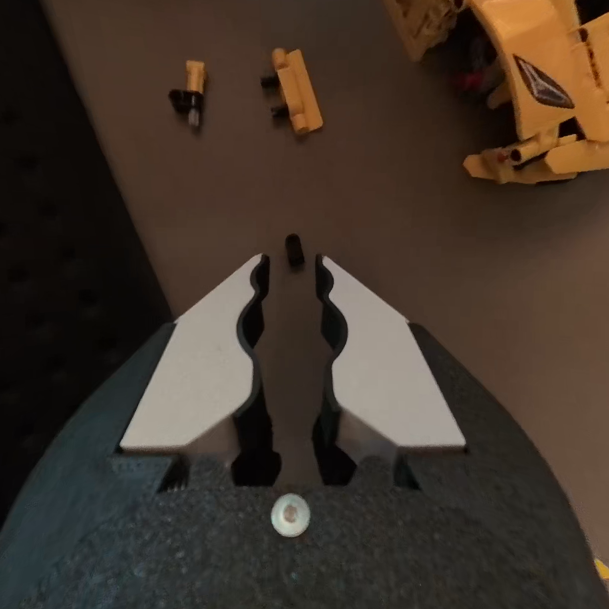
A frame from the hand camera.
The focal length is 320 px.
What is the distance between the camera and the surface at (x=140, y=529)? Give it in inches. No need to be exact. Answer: 2in.
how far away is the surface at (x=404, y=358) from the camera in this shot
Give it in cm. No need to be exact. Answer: Close to 8cm.
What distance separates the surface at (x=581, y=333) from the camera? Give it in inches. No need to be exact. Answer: Approximately 7in.
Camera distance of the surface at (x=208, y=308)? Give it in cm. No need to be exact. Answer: 10cm from the camera.
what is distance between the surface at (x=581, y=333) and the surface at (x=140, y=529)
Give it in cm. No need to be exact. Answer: 21cm
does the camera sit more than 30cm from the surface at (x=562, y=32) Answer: No
